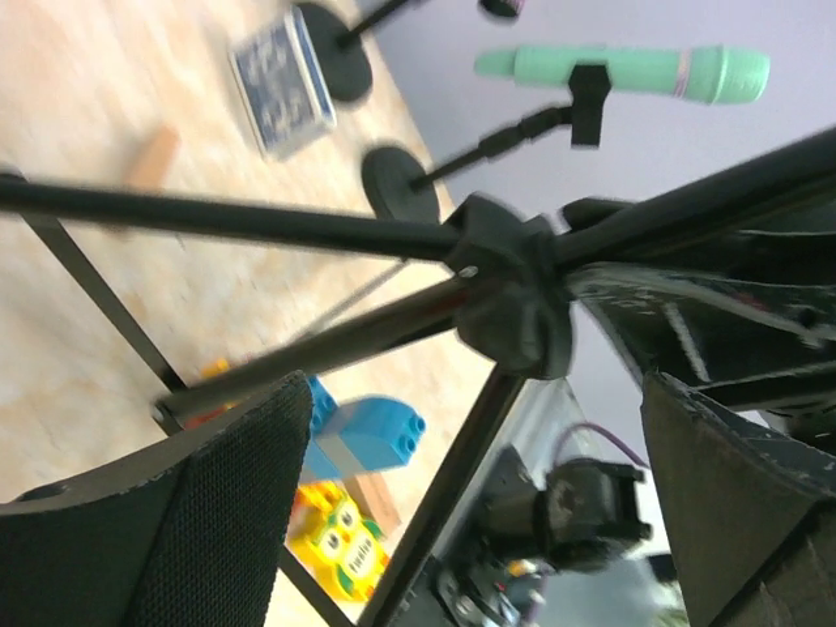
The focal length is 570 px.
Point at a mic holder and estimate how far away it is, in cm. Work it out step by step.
Pixel: (400, 183)
Edge pixels: (368, 200), (603, 103)
Size in pixels = √((603 − 368)² + (200 − 103)²) = 254 px
Physical size ≈ 23.5 cm
Depth = focal length × physical size ÷ size in pixels = 570 × 23.5 ÷ 254 = 52.7 cm
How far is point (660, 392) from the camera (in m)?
0.13
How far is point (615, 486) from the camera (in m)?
0.47
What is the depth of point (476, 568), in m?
0.50
